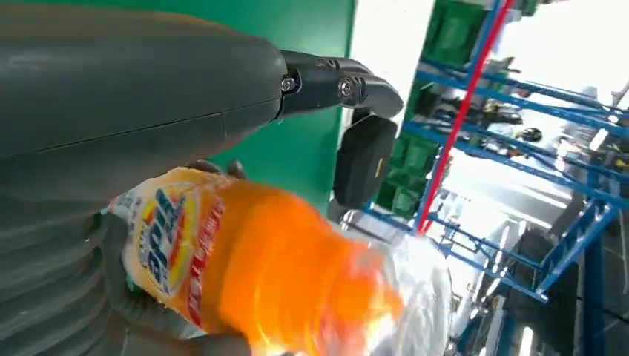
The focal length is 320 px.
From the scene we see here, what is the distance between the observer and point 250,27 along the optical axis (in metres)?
0.456

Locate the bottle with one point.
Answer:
(245, 268)

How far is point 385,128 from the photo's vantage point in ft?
3.015
